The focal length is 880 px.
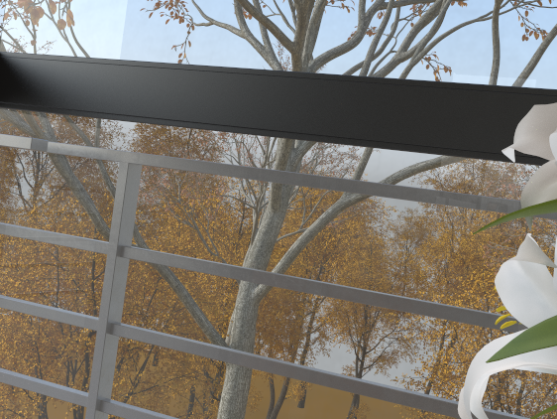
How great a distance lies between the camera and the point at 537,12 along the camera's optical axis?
326cm

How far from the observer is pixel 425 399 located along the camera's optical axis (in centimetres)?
518

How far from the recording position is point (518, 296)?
0.63 metres

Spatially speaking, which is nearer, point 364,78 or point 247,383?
point 364,78

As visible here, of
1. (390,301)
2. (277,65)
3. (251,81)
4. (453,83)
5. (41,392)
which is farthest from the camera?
(277,65)

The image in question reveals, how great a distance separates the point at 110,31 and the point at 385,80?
9.83 feet

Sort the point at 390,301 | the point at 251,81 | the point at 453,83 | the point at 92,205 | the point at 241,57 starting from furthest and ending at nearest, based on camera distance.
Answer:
the point at 92,205 > the point at 390,301 > the point at 241,57 > the point at 251,81 > the point at 453,83

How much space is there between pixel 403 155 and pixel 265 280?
270 centimetres

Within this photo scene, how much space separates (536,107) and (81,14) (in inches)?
139

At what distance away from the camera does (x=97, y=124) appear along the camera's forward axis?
13.8m

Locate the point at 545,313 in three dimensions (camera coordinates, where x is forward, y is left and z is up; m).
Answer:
(0.63, -0.19, -0.07)

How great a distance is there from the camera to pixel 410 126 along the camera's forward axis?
3.78ft

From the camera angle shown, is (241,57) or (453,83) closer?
(453,83)

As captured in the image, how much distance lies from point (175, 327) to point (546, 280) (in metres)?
37.8

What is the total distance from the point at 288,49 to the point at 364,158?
2099mm

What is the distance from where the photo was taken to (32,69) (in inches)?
56.1

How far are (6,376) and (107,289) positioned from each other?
0.97 metres

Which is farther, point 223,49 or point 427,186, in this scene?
point 223,49

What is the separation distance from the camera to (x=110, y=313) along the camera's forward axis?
6075mm

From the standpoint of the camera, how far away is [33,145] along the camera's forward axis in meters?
6.35

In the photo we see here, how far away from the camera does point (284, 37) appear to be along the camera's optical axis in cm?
1231

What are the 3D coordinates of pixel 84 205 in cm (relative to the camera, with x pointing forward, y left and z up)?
(1356, 301, 7)

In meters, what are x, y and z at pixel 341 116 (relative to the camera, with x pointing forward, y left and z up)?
(1.19, -0.09, 0.13)
